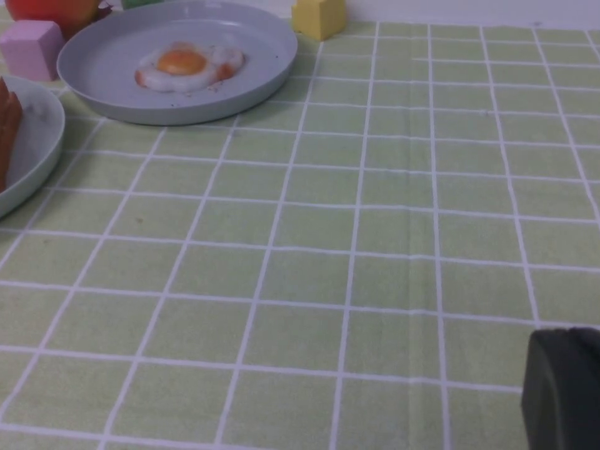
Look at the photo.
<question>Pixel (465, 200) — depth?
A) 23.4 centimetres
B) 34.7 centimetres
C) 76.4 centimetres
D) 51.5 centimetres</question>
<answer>B) 34.7 centimetres</answer>
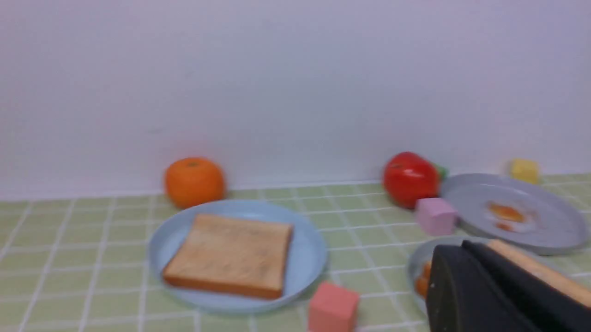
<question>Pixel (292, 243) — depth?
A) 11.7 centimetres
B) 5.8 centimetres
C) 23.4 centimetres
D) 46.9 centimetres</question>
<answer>D) 46.9 centimetres</answer>
